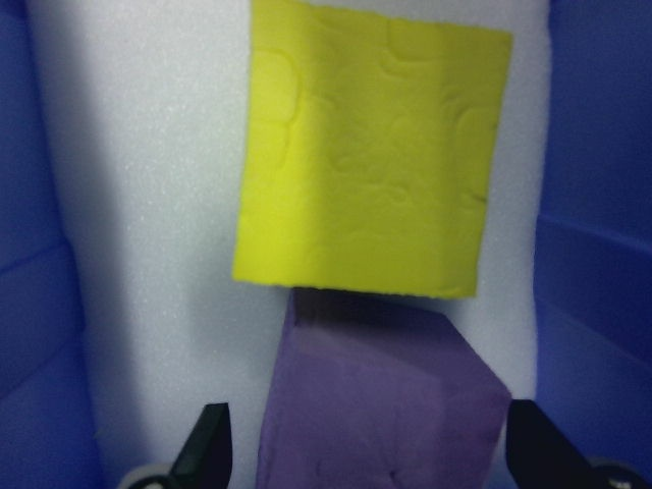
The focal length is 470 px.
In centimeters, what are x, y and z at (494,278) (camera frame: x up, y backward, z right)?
(-1.3, -17.8, 6.2)

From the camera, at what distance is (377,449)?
12.1 centimetres

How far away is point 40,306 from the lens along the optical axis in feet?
0.48

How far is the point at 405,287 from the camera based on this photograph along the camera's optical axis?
0.11 meters

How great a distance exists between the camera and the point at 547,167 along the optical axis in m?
0.17

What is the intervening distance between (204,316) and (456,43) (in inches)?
4.85

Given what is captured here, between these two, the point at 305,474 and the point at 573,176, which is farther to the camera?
the point at 573,176

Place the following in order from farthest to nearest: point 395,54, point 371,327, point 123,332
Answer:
1. point 123,332
2. point 371,327
3. point 395,54

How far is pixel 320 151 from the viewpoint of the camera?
0.344ft

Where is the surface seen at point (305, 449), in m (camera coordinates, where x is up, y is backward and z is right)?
(-0.052, -0.121, -0.006)

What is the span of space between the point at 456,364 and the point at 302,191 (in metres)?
0.07

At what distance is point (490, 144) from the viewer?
0.11 metres

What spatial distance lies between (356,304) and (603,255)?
0.258 ft

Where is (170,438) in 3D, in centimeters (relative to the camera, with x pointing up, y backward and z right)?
(-7.4, -18.0, -6.1)

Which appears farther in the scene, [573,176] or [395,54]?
[573,176]

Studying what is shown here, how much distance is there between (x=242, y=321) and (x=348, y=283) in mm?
75

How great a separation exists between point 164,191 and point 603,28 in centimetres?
14.6

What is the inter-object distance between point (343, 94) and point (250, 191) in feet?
0.10

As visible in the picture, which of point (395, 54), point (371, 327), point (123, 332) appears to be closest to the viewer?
point (395, 54)

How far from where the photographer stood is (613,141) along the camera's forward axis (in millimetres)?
136

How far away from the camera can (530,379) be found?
188 millimetres

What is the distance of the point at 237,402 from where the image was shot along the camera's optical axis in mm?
179
